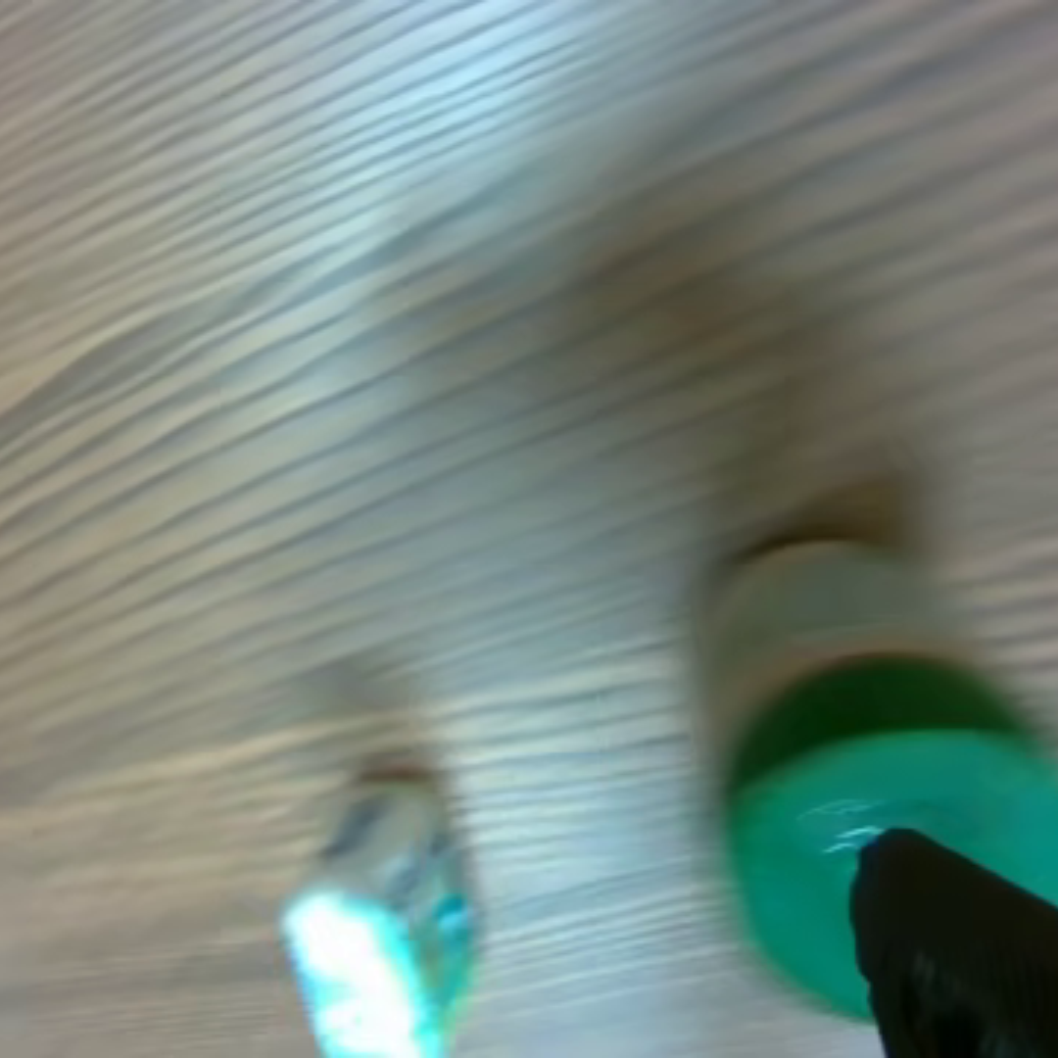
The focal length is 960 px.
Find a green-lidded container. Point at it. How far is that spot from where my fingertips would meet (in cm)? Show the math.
Where the fingertips would meet: pixel (398, 874), depth ~ 9.5 cm
Green-lidded container: pixel (874, 730), depth ~ 15.9 cm
Forward = object depth - fingertip depth = 15.9 - 9.5 = 6.4 cm
Right of the fingertips ~ 7.9 cm
Down from the fingertips ~ 0.0 cm
Total distance = sqrt(forward**2 + right**2 + down**2) = sqrt(6.4**2 + 7.9**2 + 0.0**2) = 10.2 cm
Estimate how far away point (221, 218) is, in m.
0.226
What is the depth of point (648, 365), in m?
0.221
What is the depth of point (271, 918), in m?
0.304
